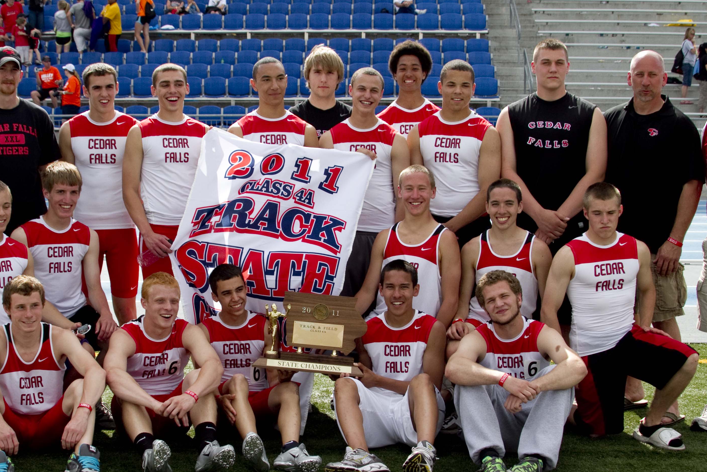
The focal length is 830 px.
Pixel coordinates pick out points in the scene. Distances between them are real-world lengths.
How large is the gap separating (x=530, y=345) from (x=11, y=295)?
107 inches

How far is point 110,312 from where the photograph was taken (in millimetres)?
4842

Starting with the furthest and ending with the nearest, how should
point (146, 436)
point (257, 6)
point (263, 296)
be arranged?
point (257, 6) > point (263, 296) > point (146, 436)

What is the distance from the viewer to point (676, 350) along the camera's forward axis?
4658 millimetres

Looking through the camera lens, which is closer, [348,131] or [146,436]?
[146,436]

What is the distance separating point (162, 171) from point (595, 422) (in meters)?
3.02

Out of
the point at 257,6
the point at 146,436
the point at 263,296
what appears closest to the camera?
the point at 146,436

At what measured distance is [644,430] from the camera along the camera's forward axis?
15.7 feet

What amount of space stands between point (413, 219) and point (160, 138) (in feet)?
5.64

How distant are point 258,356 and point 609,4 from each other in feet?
64.6

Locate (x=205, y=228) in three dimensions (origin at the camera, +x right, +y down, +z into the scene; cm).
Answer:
(-90, -4, 502)

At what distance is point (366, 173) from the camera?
5099mm

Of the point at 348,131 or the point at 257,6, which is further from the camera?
the point at 257,6

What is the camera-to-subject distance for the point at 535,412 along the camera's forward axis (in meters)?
4.26

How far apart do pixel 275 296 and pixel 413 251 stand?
86 centimetres

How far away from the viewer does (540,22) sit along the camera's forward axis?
69.0 ft

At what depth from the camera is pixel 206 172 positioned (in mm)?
5157

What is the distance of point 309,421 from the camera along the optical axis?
504 centimetres

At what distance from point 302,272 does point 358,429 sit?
1079 mm

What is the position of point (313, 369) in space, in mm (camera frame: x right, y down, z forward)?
(-208, 690, 4302)

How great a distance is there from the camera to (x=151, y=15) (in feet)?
61.6

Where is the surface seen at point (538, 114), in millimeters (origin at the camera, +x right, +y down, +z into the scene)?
(1136, -748, 5224)

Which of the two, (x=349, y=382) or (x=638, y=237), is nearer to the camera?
(x=349, y=382)
